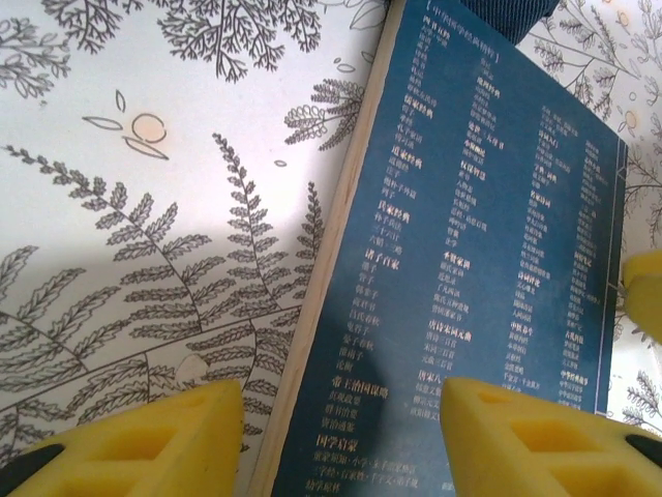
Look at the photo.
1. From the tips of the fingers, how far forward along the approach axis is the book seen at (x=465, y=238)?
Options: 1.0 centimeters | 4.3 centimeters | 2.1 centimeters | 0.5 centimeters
4.3 centimeters
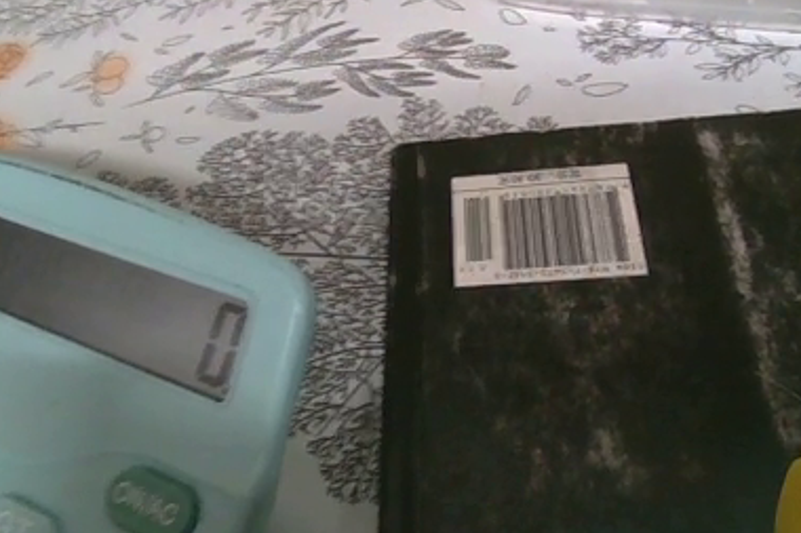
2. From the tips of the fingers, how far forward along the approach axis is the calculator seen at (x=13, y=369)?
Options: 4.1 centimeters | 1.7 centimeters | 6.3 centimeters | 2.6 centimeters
6.3 centimeters
